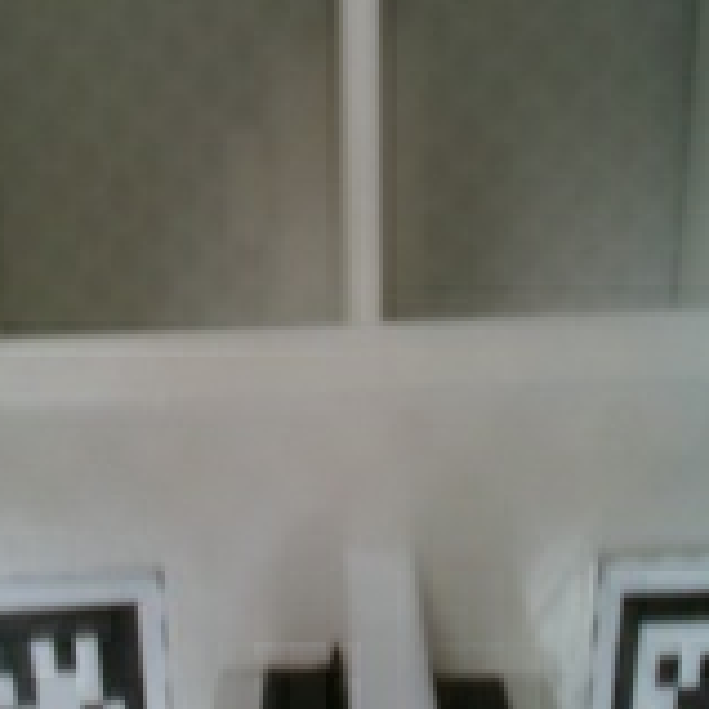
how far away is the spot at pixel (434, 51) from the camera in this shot approx. 12.1 centimetres
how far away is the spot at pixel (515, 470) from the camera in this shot approx. 7.0 centimetres
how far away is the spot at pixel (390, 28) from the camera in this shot approx. 11.9 centimetres
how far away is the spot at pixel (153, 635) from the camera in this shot approx. 7.2 centimetres
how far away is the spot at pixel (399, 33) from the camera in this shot approx. 12.0 centimetres
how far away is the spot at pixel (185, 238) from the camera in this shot approx. 12.5 centimetres
